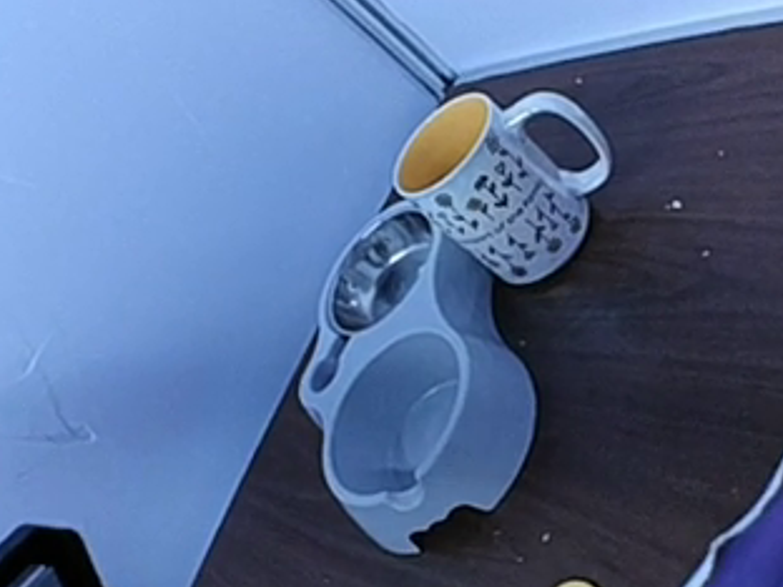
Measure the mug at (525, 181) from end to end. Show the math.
Actual span ≈ 13.5 cm
Opposite edges: (437, 111), (586, 230)
Apparent span = √((586 − 437)² + (230 − 111)²) = 191 px
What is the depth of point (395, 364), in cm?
60.9
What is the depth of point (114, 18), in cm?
68.5
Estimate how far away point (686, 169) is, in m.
0.574
